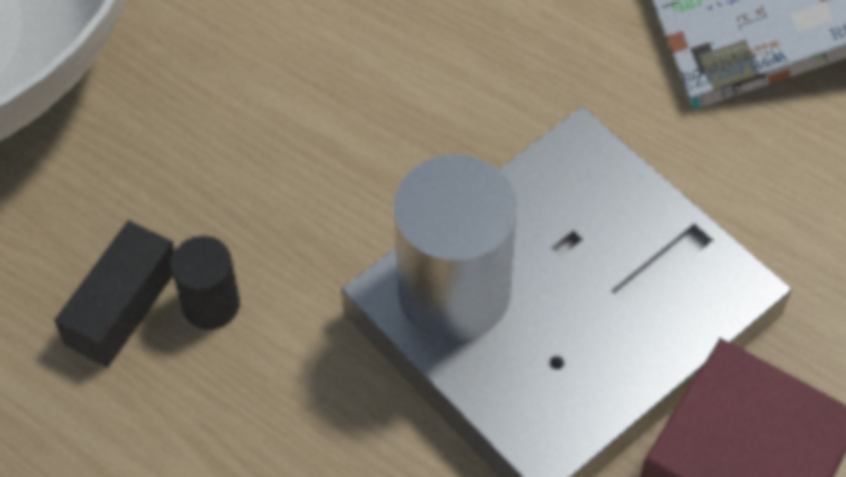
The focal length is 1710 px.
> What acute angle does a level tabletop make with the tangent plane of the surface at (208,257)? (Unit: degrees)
roughly 0 deg
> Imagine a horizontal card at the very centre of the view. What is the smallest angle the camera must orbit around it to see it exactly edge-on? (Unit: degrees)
roughly 60 deg
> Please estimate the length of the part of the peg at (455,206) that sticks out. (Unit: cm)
roughly 6 cm
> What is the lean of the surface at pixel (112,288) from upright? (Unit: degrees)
roughly 90 deg
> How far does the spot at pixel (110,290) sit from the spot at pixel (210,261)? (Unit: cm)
roughly 4 cm
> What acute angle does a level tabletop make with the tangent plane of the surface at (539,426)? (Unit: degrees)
roughly 0 deg
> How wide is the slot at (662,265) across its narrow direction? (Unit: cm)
roughly 1 cm
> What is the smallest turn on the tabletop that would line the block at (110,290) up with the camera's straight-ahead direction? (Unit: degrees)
roughly 30 deg
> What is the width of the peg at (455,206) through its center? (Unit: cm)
roughly 4 cm
